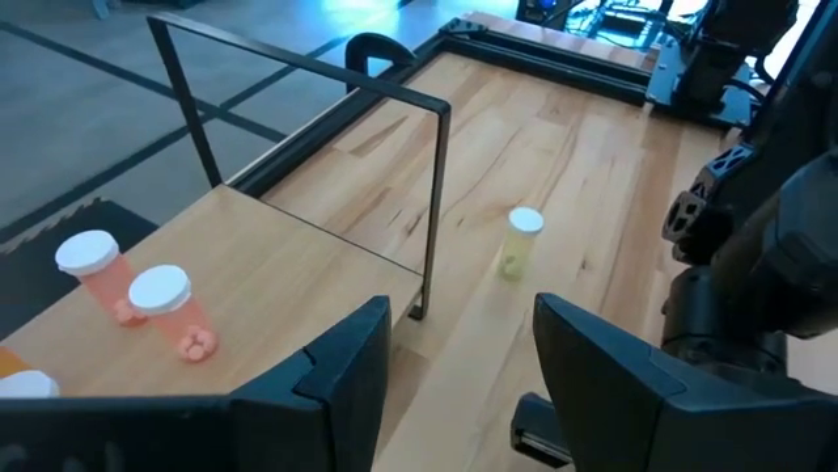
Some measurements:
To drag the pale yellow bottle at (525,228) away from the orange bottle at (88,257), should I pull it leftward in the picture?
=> No
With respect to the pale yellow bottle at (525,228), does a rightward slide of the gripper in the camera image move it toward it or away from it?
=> Toward it
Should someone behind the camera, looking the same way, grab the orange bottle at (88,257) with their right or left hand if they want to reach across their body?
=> Right
